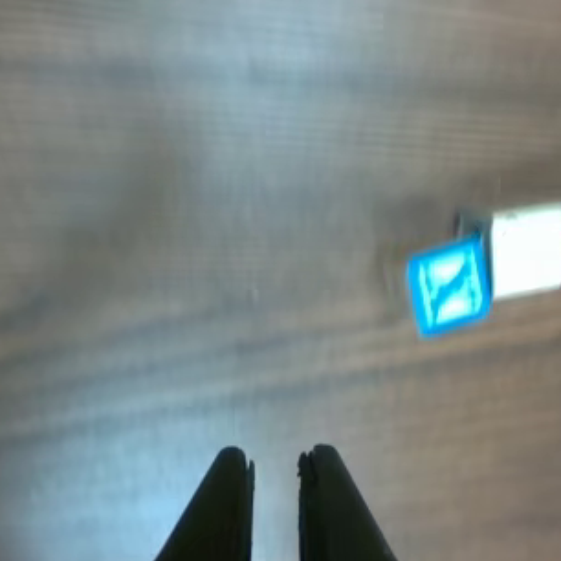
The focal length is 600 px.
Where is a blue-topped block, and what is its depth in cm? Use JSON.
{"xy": [446, 270], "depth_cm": 22.9}
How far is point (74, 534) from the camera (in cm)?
25.4
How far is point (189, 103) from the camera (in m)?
0.229
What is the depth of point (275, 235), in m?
0.245
